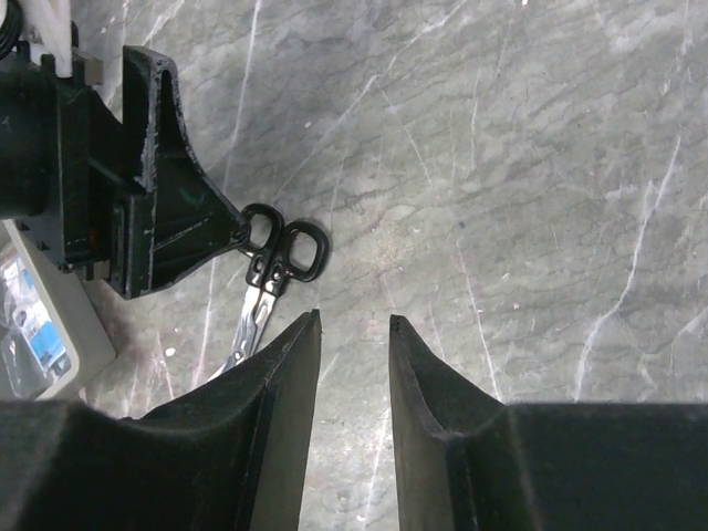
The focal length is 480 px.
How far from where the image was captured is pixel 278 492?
87 millimetres

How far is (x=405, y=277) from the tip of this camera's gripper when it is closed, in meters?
0.111

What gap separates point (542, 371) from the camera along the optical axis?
0.756ft

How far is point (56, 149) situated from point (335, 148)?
138mm

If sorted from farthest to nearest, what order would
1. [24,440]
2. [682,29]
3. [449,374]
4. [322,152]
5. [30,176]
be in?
1. [322,152]
2. [682,29]
3. [30,176]
4. [449,374]
5. [24,440]

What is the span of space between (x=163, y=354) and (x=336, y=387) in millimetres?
126

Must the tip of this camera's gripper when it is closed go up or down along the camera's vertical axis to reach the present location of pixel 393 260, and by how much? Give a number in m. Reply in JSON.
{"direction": "up", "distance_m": 0.021}

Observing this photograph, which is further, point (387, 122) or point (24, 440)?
point (387, 122)

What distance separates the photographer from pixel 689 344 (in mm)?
207

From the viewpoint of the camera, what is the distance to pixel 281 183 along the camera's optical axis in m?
0.284

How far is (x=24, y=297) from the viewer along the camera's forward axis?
1.157 ft

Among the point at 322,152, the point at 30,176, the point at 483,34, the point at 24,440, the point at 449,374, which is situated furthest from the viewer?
the point at 322,152

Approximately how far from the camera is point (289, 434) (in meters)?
0.096

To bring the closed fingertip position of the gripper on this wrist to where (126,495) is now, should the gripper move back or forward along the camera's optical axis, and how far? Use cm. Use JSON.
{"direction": "back", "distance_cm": 10.8}

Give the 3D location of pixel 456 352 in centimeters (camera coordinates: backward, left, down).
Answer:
(-24.7, -5.3, 4.5)

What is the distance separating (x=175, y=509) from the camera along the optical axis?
0.051 meters

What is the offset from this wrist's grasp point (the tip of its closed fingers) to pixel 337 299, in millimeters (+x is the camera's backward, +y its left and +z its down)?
(-122, 8, 1)

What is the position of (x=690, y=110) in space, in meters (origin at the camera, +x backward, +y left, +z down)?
(-0.205, -0.149, -0.069)

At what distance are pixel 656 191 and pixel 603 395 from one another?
0.097 meters

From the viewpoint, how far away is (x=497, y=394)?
0.784ft

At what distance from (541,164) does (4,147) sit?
22.1cm

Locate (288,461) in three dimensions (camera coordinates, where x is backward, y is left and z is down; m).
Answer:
(-0.096, 0.013, 0.039)

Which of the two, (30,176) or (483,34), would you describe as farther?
(483,34)

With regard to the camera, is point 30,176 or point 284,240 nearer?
point 30,176

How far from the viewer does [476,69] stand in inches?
9.45

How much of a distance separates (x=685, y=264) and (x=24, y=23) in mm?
282

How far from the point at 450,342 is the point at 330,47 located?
0.177 meters
